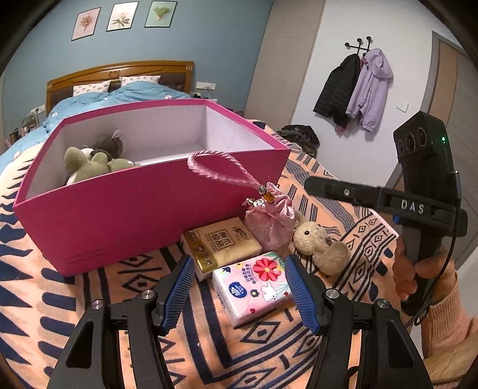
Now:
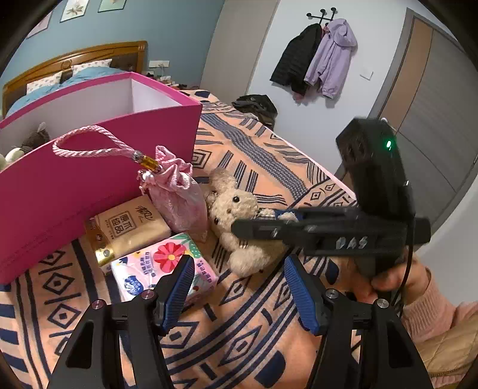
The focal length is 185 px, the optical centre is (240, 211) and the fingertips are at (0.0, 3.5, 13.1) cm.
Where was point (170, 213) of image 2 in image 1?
[266, 235]
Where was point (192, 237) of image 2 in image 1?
[279, 255]
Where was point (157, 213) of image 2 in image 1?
[250, 234]
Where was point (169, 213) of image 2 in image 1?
[264, 235]
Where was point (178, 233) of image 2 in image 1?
[269, 251]
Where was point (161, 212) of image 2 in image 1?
[254, 233]
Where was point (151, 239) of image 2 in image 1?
[248, 254]
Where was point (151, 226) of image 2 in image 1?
[247, 243]
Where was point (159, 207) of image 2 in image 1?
[253, 229]
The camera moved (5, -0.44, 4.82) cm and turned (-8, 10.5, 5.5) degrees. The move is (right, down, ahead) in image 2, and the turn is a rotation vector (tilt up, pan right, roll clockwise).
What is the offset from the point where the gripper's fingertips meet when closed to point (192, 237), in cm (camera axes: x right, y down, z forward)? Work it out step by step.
Match in image 1: (279, 255)
Lens distortion: small
Corrected for the turn = (279, 255) rotated by (8, -10.5, -5.5) degrees = (247, 226)
Shift in x = 247 − 192 = 55 px
Pixels from centre = 247 − 240 = 7 px
Depth = (focal length × move right − pixels from centre × move ahead) / shift = (185 × 5 − 7 × 4.82) / 55 = (925 − 33.74) / 55 = 891.26 / 55 = 16.2 cm
Right of the camera ≈ -4.3 cm
Down from the camera ≈ 2.4 cm
Offset = (right, down, depth) − fingertips = (-4.3, 2.4, 16.2) − (0.0, 3.5, 13.1) = (-4.3, -1.1, 3.1) cm
Would closing now pinch that exact spot? no
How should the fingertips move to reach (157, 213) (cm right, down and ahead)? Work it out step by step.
Match in image 1: (250, 234)
Lens distortion: too large to triangulate
Depth by eye ≈ 15.4 cm
Right of the camera ≈ -7.4 cm
Down from the camera ≈ 0.2 cm
Offset = (right, down, depth) − fingertips = (-7.4, 0.2, 15.4) − (0.0, 3.5, 13.1) = (-7.4, -3.3, 2.3) cm
Would closing now pinch that exact spot? no
